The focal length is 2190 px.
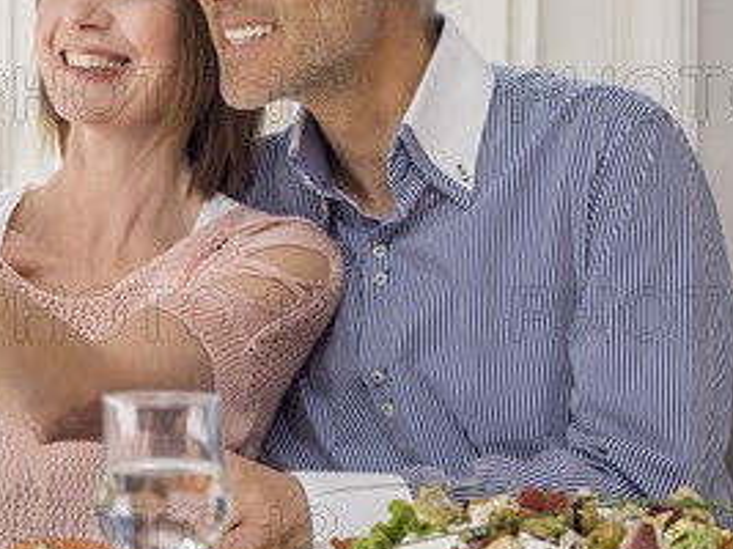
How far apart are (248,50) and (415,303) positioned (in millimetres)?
297

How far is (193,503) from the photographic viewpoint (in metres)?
1.16

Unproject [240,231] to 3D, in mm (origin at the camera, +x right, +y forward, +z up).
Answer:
(-125, 2169, 42)

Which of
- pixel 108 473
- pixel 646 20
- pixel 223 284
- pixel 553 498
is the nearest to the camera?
pixel 108 473

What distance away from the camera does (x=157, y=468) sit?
45.8 inches

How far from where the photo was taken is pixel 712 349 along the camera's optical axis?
2019 millimetres

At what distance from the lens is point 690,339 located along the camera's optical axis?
1.96 meters

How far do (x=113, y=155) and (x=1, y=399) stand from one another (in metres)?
0.46

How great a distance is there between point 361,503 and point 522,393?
0.24m

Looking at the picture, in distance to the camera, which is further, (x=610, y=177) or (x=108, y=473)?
(x=610, y=177)

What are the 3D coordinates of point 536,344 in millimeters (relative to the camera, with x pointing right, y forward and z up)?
(158, 2060, -65)

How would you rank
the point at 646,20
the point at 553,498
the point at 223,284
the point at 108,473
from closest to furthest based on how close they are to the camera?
the point at 108,473 < the point at 553,498 < the point at 223,284 < the point at 646,20

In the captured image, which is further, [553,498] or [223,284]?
[223,284]

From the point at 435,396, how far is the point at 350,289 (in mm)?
145

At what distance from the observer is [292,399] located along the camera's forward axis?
7.20 ft

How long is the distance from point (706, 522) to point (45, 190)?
1.00 m

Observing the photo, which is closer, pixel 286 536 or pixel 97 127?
pixel 286 536

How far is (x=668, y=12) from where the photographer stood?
3004 millimetres

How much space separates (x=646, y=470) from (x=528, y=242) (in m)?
0.27

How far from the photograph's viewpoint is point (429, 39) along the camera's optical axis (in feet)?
7.57

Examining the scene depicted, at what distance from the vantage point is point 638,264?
2.02 metres

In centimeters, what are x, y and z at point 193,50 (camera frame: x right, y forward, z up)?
(-18, 223, 23)

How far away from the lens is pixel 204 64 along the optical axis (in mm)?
2248
